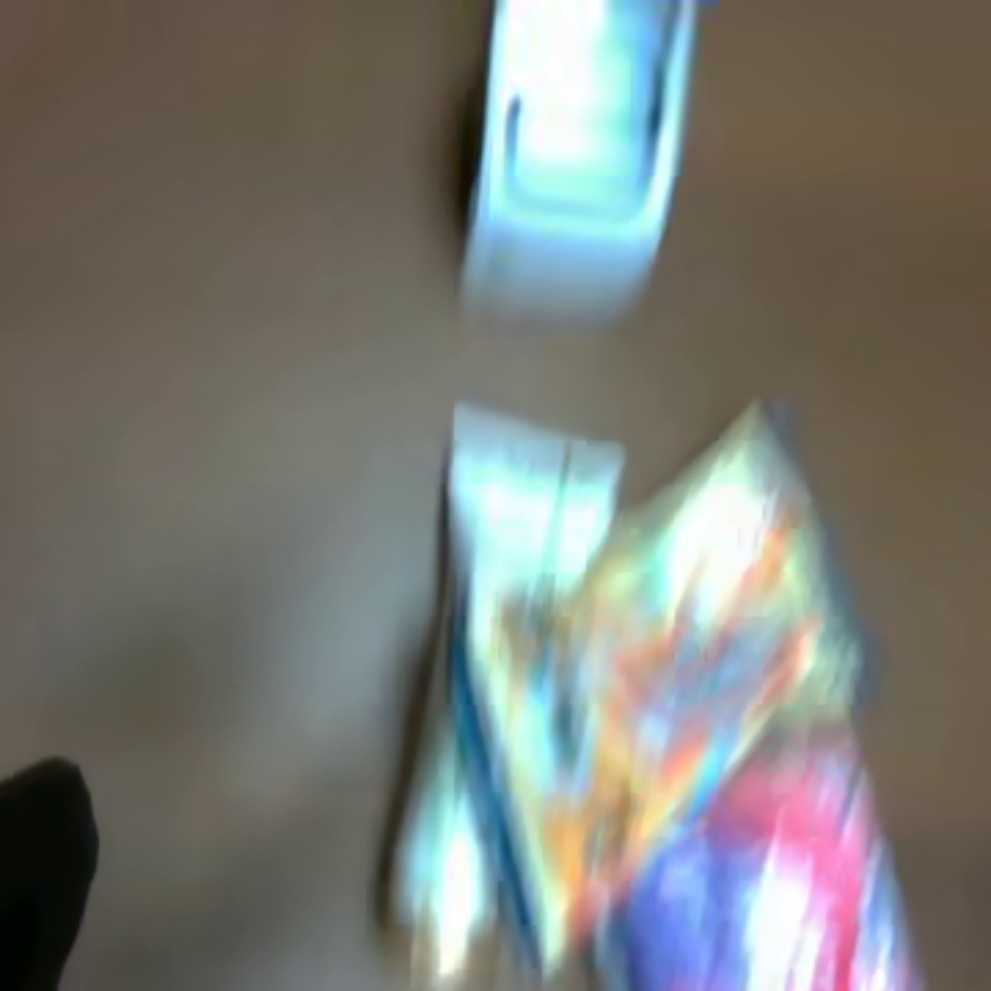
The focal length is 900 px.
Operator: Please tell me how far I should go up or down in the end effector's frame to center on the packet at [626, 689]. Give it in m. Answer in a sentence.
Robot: The up/down move of the end effector in its own frame that lines it up with the packet at [626, 689] is 0.152 metres down.
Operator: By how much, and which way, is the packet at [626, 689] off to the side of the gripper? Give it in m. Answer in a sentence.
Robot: The sideways correction needed to align the end effector with the packet at [626, 689] is 0.032 metres to the right.
